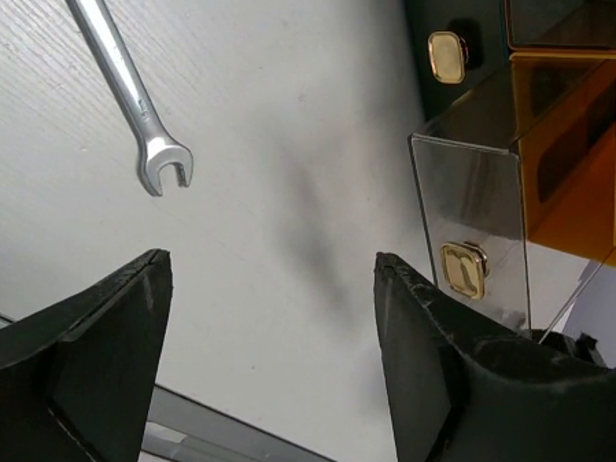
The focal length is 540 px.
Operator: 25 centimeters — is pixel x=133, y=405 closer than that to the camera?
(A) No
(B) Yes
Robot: B
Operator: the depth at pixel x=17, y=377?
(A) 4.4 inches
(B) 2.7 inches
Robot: B
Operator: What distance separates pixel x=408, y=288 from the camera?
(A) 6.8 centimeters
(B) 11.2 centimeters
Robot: B
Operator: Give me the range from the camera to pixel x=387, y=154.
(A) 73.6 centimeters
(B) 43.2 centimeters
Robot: B
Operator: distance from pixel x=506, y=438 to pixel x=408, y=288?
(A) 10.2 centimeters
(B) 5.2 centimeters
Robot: B
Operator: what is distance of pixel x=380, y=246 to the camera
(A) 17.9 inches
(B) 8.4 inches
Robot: A
